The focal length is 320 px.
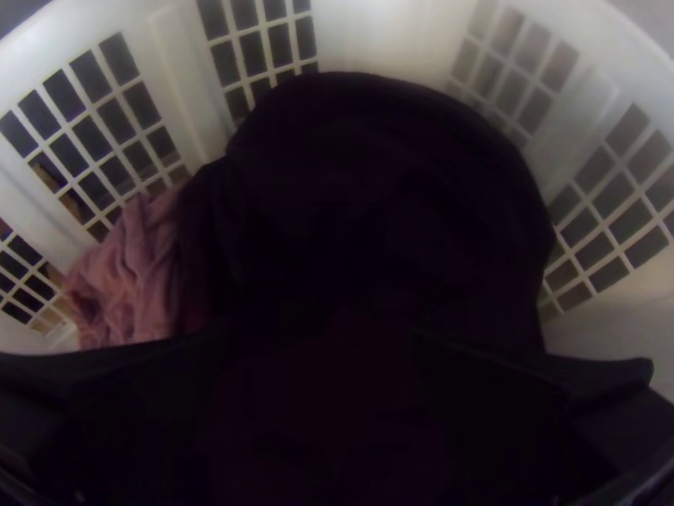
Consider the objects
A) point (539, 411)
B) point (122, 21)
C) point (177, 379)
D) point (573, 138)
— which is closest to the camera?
point (539, 411)

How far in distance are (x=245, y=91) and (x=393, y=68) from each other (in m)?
0.12

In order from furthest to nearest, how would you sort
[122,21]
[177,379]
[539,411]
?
1. [122,21]
2. [177,379]
3. [539,411]

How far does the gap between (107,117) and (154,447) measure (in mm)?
212

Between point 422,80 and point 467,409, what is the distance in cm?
25.1

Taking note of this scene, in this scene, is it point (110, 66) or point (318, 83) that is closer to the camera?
point (110, 66)

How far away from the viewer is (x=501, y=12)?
6.09 inches

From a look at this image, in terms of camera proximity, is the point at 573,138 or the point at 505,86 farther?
the point at 505,86

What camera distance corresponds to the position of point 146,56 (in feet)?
0.51

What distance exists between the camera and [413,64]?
0.752 ft

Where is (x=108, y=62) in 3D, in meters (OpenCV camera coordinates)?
(-0.143, -0.124, 0.140)

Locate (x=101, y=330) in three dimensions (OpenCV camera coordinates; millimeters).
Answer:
(-188, 62, 204)

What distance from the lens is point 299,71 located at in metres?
0.24

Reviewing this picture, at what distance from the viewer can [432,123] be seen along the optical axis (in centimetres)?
19.0

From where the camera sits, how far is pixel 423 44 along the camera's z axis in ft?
0.69

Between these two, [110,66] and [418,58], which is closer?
[110,66]

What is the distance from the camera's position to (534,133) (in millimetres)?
188

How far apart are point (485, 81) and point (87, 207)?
0.32m

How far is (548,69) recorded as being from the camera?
15.3 cm

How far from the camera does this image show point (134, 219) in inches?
8.21

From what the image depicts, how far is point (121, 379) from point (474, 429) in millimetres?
82

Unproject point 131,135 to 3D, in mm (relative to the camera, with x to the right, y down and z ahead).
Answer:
(-149, -88, 191)

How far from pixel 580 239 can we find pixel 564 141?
7.3 cm
